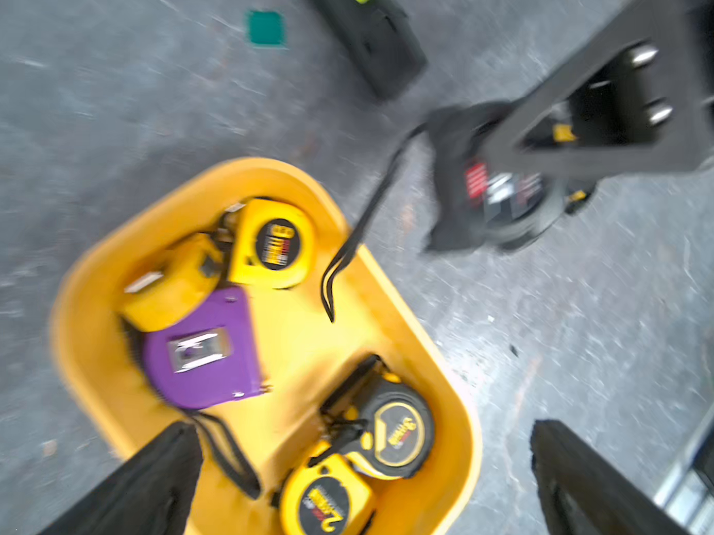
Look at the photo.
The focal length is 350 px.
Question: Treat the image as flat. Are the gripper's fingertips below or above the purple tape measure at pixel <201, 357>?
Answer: below

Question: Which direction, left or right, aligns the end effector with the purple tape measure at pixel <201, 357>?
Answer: left

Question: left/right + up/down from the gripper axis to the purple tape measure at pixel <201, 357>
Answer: left: 98 mm, down: 68 mm

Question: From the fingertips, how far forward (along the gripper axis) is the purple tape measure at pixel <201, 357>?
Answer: around 105 mm

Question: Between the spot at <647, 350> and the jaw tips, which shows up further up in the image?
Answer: the spot at <647, 350>

